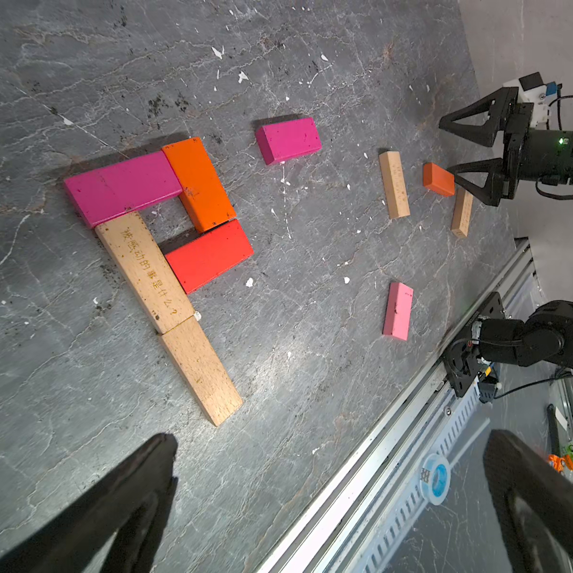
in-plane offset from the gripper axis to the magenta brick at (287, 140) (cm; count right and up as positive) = [-4.0, +5.9]
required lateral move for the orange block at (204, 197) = left
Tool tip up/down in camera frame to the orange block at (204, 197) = up
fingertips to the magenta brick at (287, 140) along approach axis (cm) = 24.5
